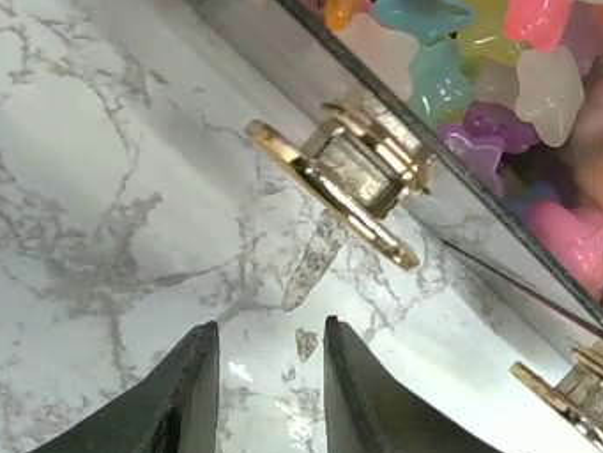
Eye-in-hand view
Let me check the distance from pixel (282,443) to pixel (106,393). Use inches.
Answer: 1.8 inches
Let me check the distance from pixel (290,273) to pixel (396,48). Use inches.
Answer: 2.3 inches
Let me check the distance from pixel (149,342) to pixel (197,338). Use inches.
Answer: 1.4 inches
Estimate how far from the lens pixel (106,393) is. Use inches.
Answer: 6.4 inches
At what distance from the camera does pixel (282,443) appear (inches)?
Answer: 7.0 inches
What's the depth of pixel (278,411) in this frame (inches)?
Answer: 6.9 inches
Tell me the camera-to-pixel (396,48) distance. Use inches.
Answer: 5.7 inches
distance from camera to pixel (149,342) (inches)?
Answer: 6.4 inches
